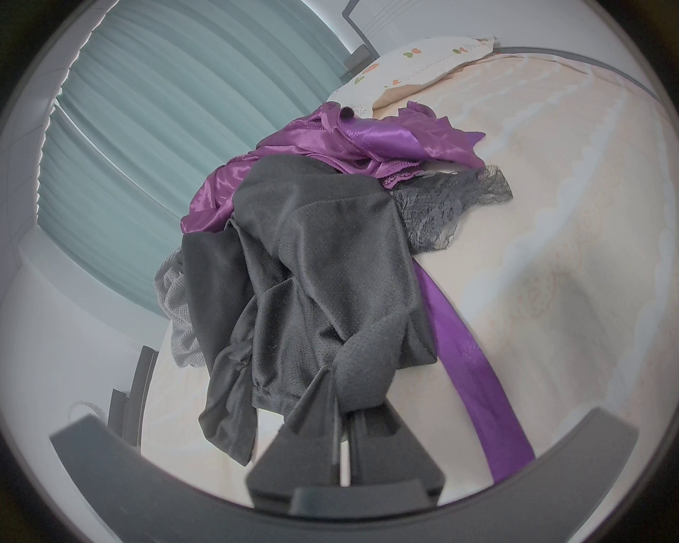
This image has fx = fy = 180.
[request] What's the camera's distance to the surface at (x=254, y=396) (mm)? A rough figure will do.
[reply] Approximately 121 mm.
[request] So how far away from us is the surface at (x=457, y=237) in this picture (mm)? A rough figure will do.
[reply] Estimated at 93 mm.
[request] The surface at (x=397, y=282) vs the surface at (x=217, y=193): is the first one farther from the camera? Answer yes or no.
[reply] No.
